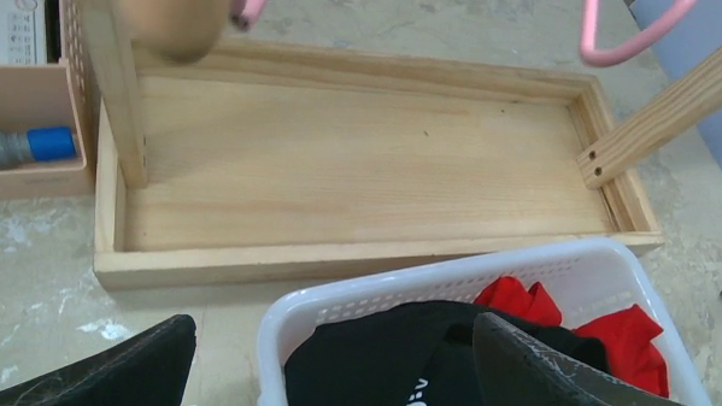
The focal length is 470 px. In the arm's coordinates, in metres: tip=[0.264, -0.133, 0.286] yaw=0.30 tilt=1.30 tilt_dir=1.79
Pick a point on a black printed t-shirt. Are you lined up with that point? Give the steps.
Black printed t-shirt: pixel (383, 394)
Where the gripper would land if lowered straight down: (269, 397)
Error right in the image ≈ 0.054 m
Error up in the image ≈ -0.003 m
Image right, in the arm's axes = (cos(yaw), sin(yaw)) = (cos(0.30), sin(0.30)) = (0.955, 0.296)
Image up, in the arm's axes = (-sin(yaw), cos(yaw)) = (-0.296, 0.955)
Move = error right × image right + error up × image up = 0.054 × (0.955, 0.296) + (-0.003) × (-0.296, 0.955) = (0.052, 0.013) m
Goal = tip + move = (0.264, -0.133) + (0.052, 0.013) = (0.316, -0.120) m
Length of the move = √(0.052² + 0.013²) = 0.054 m
Lined up (within 0.02 m)? 0.054 ≥ 0.02, so no
